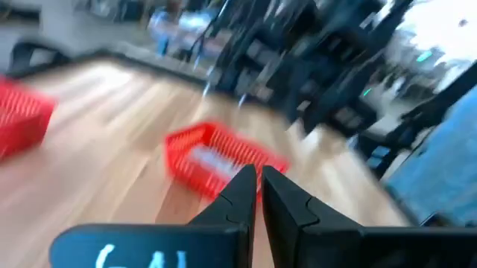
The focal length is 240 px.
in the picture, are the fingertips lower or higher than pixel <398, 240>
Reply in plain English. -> In the picture, the fingertips appear higher than pixel <398, 240>.
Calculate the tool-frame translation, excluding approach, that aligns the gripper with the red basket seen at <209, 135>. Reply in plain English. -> The in-plane displacement from the gripper axis to the red basket seen at <209, 135> amounts to 6.2 centimeters to the left and 7.9 centimeters down.
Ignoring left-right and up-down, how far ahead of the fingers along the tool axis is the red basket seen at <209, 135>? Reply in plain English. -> Only counting the approach direction, the red basket seen at <209, 135> is forward of the fingertip plane by 27.9 centimeters.
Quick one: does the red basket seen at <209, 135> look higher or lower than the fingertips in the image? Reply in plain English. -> The red basket seen at <209, 135> is higher in the image.
